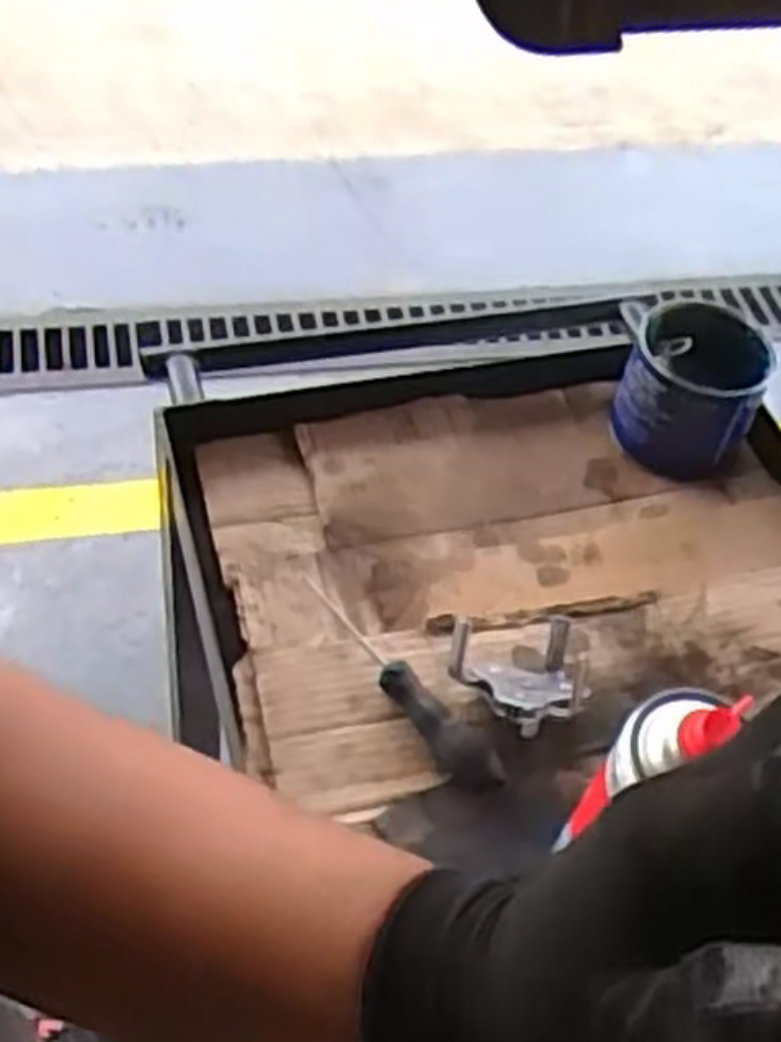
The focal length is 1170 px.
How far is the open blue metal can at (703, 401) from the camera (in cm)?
86.9
